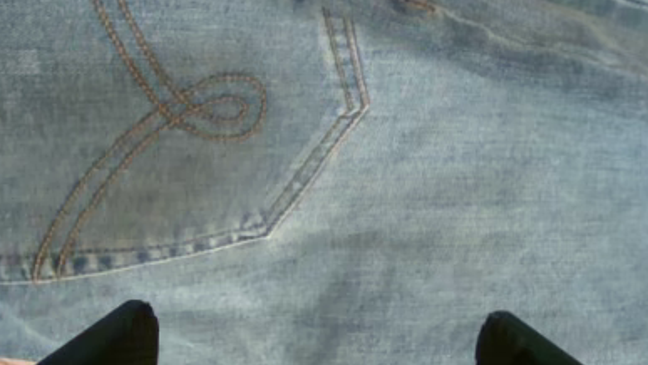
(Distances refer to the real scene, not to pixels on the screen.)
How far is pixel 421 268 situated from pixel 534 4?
5.12 inches

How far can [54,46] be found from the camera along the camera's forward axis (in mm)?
196

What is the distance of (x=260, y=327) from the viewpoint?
0.255m

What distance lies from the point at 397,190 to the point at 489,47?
7.5cm

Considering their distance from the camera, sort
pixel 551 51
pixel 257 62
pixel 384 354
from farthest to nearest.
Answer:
pixel 384 354 → pixel 551 51 → pixel 257 62

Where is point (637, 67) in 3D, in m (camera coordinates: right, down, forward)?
(0.144, -0.053, 0.246)

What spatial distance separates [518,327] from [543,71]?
18.5cm

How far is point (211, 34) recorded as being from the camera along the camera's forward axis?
0.207 metres

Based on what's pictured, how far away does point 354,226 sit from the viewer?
250mm

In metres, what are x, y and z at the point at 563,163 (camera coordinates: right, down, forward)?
(0.115, -0.009, 0.260)

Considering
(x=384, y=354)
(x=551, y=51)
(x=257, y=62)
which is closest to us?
(x=257, y=62)

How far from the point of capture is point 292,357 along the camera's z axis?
26.1cm

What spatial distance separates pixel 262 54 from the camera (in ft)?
0.703

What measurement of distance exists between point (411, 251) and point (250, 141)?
0.307ft

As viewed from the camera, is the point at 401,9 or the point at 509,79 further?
the point at 509,79

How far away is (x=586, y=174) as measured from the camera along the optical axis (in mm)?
265

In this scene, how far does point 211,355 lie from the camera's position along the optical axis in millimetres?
254

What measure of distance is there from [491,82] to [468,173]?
4.3cm

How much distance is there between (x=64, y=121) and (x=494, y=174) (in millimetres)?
187

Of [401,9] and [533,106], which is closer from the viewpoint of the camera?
[401,9]

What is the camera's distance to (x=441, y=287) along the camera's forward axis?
26.9 cm

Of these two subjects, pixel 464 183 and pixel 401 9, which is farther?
pixel 464 183

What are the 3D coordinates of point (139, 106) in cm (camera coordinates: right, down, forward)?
(-7.2, -3.0, 21.0)
